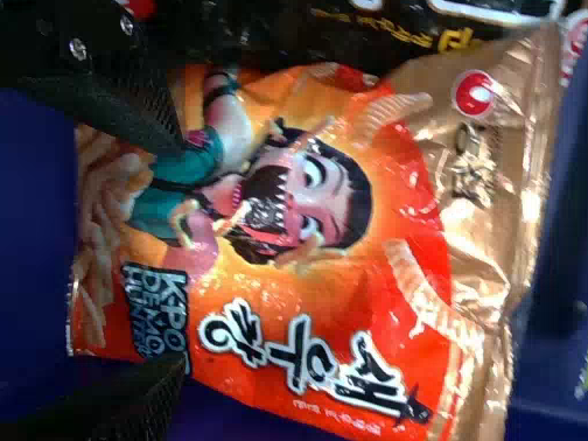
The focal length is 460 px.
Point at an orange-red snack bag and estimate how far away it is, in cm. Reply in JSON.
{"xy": [331, 250], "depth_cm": 16.7}
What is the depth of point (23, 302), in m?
0.209
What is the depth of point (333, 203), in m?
0.163
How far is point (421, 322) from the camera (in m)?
0.167
